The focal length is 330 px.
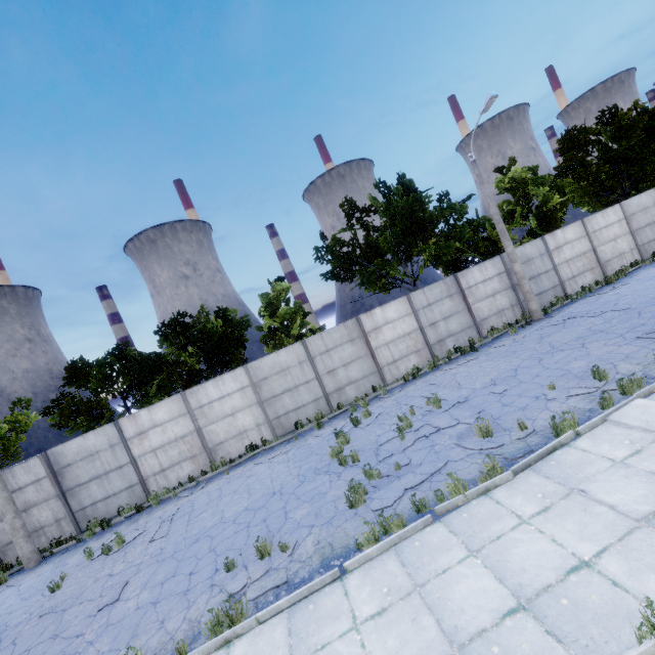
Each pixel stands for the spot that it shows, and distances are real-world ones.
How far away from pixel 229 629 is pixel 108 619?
3967 millimetres

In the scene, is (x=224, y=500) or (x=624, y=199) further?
(x=624, y=199)

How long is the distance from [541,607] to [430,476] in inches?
135

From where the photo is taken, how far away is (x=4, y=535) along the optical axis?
42.8ft

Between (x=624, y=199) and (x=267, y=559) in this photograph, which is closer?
(x=267, y=559)

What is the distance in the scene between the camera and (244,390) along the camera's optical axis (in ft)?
49.2

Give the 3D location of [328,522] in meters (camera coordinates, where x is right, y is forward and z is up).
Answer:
(0.01, 7.29, -4.34)

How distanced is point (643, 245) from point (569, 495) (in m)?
21.8

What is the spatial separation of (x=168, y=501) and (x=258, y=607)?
908 centimetres

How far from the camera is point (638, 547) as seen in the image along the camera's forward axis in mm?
4109

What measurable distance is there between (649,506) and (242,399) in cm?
1338

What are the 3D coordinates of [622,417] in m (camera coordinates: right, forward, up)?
(5.86, 6.50, -1.78)

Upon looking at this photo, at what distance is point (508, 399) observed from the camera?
9.44 metres

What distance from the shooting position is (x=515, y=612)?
3.96 meters

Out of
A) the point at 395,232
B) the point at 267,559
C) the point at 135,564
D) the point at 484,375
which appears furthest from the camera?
the point at 395,232

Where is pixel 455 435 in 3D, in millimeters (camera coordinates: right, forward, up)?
(3404, 8680, -2862)

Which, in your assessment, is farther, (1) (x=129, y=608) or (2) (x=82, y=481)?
(2) (x=82, y=481)

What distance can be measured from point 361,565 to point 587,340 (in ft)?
35.1

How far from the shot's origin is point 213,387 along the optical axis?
14.8m

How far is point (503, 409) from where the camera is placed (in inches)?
353

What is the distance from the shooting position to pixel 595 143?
24.4 m

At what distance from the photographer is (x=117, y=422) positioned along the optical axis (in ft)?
45.8

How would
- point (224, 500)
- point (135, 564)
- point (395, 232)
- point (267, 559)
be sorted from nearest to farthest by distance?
point (267, 559) → point (135, 564) → point (224, 500) → point (395, 232)
